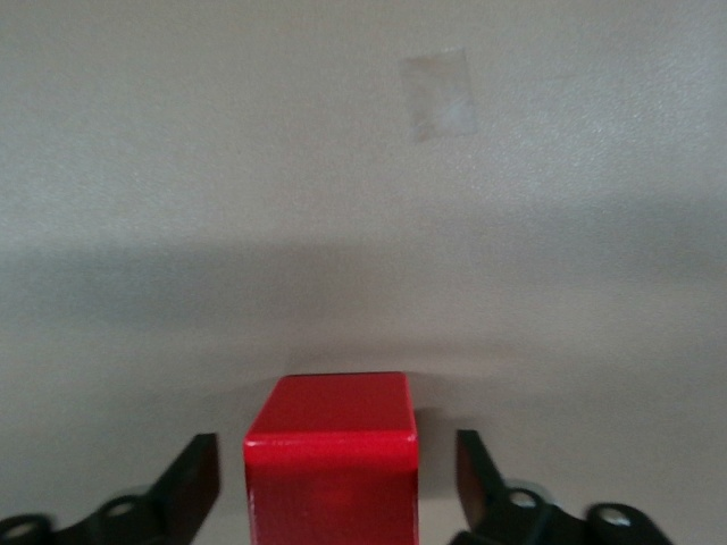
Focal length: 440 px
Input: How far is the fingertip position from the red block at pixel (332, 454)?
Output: Approximately 4.5 cm
